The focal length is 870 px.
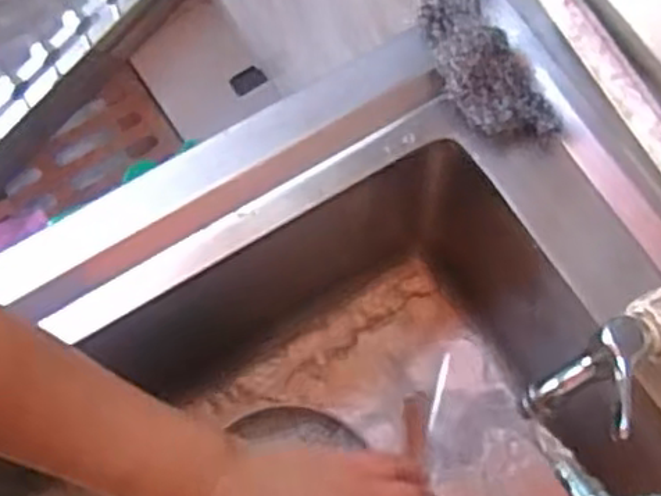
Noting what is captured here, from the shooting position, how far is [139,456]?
0.424m

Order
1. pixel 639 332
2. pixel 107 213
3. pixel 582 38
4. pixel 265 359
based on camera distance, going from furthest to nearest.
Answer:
pixel 265 359 → pixel 107 213 → pixel 582 38 → pixel 639 332

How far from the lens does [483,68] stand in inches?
21.52

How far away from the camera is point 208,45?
1485 millimetres

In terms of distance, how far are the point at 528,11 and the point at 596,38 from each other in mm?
101

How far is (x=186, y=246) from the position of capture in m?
0.547

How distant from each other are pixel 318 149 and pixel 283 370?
240 mm

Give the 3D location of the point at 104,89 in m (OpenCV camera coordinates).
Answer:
(-0.380, -0.266, 1.503)

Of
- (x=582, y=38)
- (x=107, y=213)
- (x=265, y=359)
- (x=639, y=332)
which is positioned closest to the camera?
(x=639, y=332)

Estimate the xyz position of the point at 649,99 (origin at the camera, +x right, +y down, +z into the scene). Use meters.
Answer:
(0.177, -0.082, 0.482)

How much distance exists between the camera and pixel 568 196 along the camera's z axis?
556mm

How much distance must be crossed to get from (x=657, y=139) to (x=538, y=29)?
0.142 m

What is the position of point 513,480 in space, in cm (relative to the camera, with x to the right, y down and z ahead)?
(15.1, 19.2, 71.1)

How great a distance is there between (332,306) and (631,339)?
1.094ft

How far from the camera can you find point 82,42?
4.482ft

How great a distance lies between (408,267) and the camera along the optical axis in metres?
0.754

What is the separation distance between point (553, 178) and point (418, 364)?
250mm

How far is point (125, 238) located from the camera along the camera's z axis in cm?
54.9

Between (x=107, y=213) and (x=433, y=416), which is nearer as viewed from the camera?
(x=107, y=213)

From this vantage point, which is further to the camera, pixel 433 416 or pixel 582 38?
pixel 433 416

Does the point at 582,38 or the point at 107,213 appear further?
the point at 107,213

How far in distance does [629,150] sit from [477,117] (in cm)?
10.7

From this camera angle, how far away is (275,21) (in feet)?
4.704
